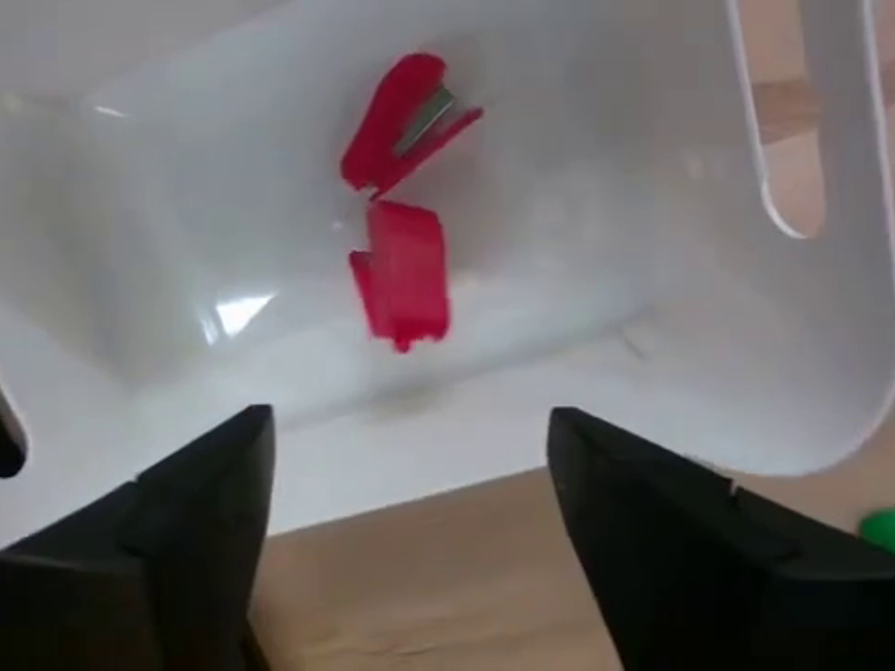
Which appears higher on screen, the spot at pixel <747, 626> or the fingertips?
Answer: the fingertips
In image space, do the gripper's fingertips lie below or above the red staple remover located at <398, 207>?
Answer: below
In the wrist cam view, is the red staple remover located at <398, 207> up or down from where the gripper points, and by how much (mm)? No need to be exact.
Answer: up 31 mm
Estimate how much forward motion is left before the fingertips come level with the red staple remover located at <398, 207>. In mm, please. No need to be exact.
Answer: 86 mm
